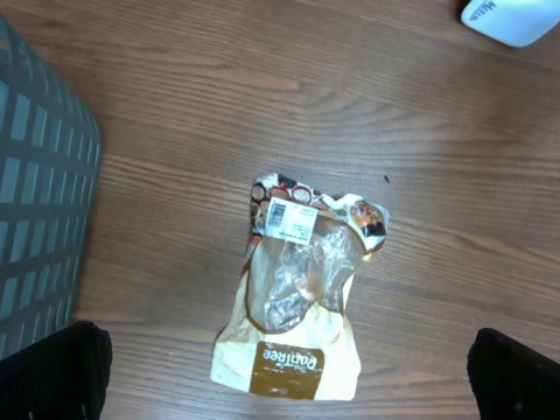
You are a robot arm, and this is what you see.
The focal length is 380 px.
Prompt: Note to self: check how much farther the surface at (159, 47) is from the camera than the surface at (12, 382).
Response: 33.3 cm

Prompt: Estimate, in the real 3D scene, the distance from the surface at (116, 260) to the surface at (474, 219).
Response: 39.2 cm

Prompt: Tell me the distance from the viewpoint to the surface at (488, 25).
Response: 40.4 cm

